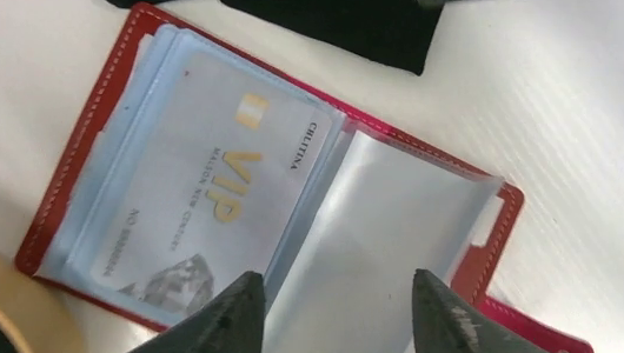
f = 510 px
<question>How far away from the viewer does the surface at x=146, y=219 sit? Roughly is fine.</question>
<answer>18 cm</answer>
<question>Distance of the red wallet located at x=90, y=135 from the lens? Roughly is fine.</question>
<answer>18 cm</answer>
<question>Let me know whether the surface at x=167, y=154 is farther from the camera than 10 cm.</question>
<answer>yes</answer>
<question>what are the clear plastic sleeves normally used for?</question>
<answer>holding and protecting cards</answer>
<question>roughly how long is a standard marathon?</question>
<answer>about 42 kilometres</answer>
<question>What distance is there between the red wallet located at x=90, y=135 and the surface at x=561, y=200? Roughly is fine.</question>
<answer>18 cm</answer>
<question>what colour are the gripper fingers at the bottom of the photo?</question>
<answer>the gripper fingers are black.</answer>
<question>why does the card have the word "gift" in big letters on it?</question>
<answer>the big letters on the card actually say "vip", not "gift".</answer>
